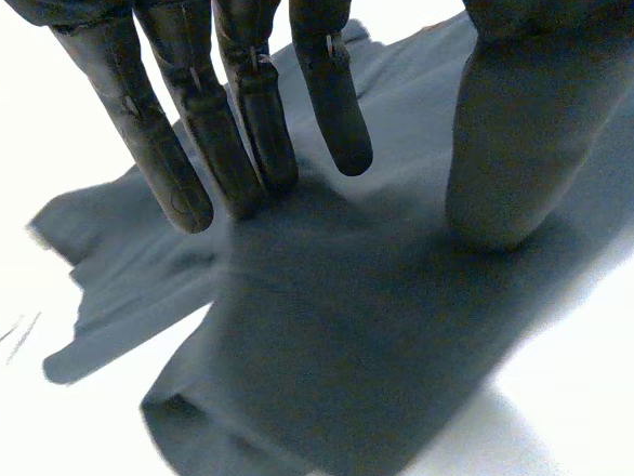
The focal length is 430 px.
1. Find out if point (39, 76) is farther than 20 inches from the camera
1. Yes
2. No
1. Yes
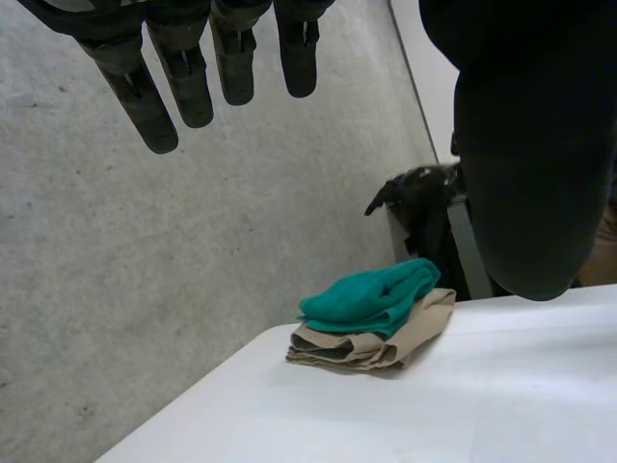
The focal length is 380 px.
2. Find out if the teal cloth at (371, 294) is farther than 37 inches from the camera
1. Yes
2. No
2. No
